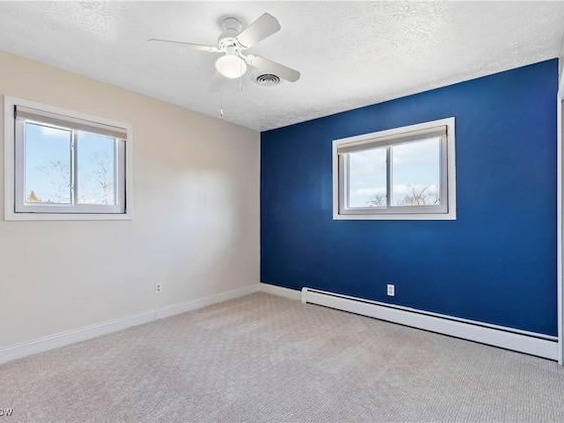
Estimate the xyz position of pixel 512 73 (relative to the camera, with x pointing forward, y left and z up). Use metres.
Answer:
(2.71, -1.98, 1.18)

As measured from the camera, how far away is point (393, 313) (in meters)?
3.30

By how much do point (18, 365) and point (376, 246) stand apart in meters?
3.38

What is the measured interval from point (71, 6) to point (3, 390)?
2.46 m

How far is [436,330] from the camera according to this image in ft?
9.88

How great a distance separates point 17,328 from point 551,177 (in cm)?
442

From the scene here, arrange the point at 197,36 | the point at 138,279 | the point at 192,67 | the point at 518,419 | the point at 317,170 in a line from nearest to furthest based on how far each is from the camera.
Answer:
the point at 518,419, the point at 197,36, the point at 192,67, the point at 138,279, the point at 317,170

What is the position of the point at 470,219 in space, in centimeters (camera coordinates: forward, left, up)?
(292, -174, -7)

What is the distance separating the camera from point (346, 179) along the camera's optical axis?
3894 millimetres

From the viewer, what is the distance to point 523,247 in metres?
2.64

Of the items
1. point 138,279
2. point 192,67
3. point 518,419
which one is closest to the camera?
point 518,419

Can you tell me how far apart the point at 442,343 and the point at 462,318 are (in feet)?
1.16

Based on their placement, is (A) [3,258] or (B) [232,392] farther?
(A) [3,258]

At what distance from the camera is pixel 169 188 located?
3506 mm

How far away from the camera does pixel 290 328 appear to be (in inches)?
123

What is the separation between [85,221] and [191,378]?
1.75m

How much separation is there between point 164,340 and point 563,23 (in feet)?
12.6

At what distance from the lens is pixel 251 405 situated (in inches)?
73.3

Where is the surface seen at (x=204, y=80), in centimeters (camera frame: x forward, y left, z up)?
(288, 73, 122)

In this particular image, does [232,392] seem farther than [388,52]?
No

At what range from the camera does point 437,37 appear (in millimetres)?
2216

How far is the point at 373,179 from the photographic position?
3.69m

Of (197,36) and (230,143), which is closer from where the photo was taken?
(197,36)
